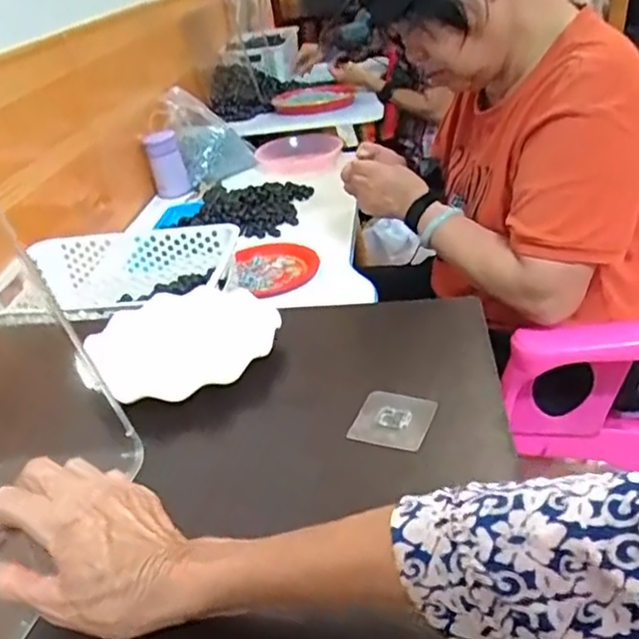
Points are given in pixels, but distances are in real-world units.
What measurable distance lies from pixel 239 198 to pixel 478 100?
1.599 ft

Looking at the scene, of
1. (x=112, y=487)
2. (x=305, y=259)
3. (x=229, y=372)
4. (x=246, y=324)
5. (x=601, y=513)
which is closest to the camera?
(x=601, y=513)

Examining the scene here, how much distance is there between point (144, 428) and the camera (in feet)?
1.811

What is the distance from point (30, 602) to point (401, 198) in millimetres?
696

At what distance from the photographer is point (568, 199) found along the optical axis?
29.36 inches

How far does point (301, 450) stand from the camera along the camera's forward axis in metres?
0.526

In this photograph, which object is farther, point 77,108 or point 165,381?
point 77,108

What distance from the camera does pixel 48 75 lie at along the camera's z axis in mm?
1299

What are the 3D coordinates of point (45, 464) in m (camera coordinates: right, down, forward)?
(-0.171, 0.091, 0.412)

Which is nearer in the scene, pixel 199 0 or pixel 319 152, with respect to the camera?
pixel 319 152

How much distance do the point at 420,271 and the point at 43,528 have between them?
36.83 inches

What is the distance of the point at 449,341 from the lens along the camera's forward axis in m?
0.612

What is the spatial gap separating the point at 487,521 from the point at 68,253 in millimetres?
787

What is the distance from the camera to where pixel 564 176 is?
0.736 metres

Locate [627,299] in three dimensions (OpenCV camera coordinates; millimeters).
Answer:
(420, -28, 897)

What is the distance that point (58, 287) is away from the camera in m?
0.948

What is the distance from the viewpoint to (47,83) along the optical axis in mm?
1310

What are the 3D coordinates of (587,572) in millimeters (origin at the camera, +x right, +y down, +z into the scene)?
(116, 109, 284)

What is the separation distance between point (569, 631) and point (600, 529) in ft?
0.156

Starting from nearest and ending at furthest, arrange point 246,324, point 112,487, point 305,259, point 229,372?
point 112,487, point 229,372, point 246,324, point 305,259

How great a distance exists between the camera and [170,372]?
0.588 meters

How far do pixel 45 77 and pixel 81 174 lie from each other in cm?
22.3

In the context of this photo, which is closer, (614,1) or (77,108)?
(77,108)
